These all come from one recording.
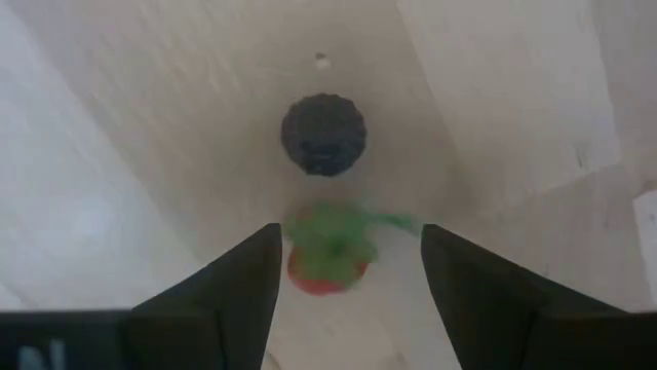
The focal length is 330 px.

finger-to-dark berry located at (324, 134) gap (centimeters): 3.7
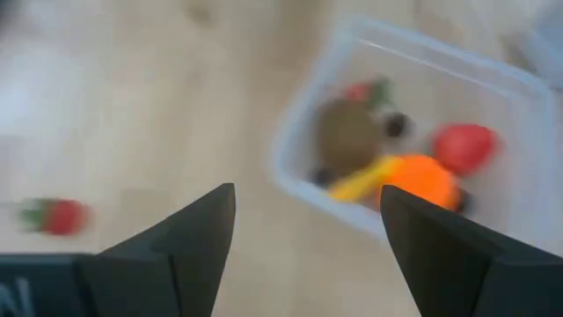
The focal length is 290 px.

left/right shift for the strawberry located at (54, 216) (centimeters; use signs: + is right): -19.2
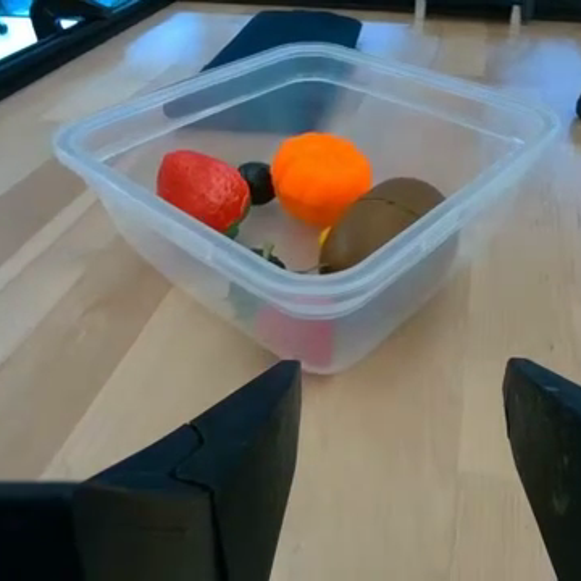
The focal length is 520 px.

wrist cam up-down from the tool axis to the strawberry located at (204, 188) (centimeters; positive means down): -2.1
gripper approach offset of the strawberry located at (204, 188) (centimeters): 14.2
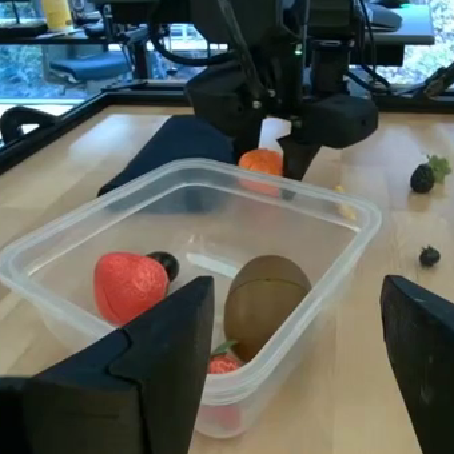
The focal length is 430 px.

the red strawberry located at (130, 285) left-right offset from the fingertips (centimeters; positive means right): -8.8
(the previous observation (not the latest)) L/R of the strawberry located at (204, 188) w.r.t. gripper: left
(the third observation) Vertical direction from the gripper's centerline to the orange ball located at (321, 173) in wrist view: up
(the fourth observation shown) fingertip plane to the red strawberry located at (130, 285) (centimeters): 12.8
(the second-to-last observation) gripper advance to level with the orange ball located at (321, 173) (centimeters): 16.3
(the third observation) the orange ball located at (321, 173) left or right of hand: left
